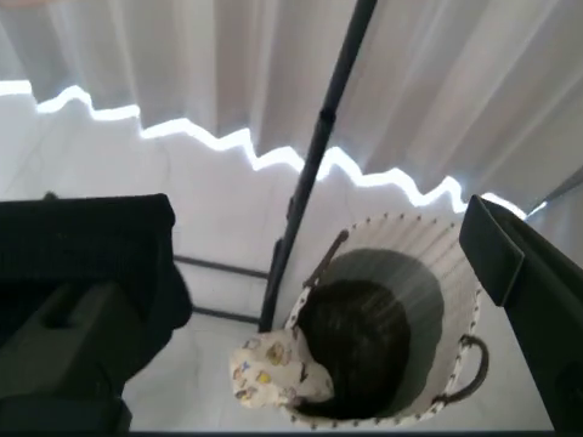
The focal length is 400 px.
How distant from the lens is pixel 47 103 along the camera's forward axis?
134.9 cm

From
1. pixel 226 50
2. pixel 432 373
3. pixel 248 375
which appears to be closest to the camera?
pixel 248 375

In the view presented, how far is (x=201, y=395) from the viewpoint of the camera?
3.295 ft

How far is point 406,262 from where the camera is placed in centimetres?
94.0

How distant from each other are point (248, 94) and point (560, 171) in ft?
3.353

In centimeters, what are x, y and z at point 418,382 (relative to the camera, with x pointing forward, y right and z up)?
(88.7, 28.7, -37.2)

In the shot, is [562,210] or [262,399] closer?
[262,399]

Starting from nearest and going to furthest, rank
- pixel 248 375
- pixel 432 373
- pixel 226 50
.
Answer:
pixel 248 375, pixel 432 373, pixel 226 50

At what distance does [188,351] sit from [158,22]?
94.3 cm

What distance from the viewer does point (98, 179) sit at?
4.108 ft

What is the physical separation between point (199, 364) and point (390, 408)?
49.6cm

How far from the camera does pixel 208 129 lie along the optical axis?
1.402 metres

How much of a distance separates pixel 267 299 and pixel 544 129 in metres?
0.923

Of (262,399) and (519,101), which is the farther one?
(519,101)

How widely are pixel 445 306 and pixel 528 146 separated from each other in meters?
0.603

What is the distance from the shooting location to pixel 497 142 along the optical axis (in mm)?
1180

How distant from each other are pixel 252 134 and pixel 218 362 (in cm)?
76.8

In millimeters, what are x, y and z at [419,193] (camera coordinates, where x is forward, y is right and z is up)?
(1446, 470, 93)

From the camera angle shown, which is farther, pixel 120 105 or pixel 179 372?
pixel 120 105

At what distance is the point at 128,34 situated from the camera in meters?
1.134

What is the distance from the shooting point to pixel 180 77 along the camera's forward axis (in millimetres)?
1290

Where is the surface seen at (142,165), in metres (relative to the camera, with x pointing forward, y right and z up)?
(1.302, -0.498, 0.178)

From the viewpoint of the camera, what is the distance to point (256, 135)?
1.336 m
